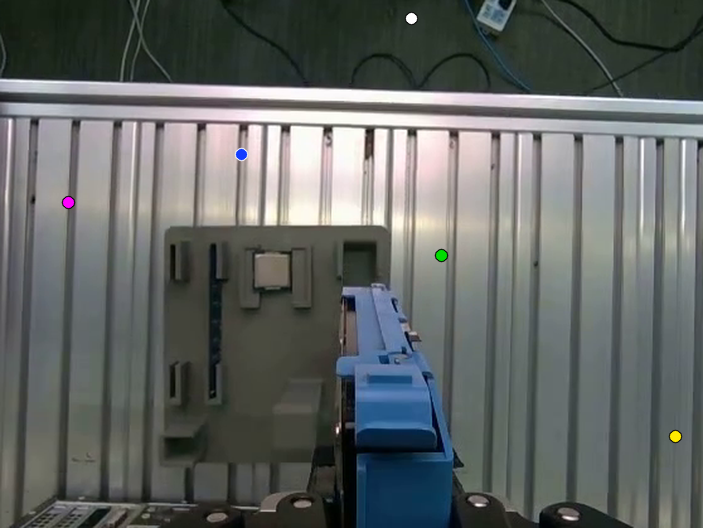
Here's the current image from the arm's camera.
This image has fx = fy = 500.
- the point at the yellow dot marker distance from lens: 46.7 cm
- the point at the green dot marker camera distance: 47.4 cm
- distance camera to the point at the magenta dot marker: 47.2 cm
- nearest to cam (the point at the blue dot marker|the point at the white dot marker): the point at the blue dot marker
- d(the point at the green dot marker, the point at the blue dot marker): 21.4 cm
